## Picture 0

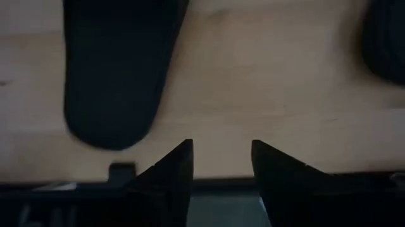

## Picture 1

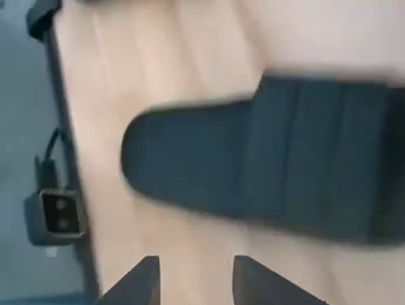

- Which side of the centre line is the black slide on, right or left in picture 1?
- right
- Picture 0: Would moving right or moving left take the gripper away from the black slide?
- right
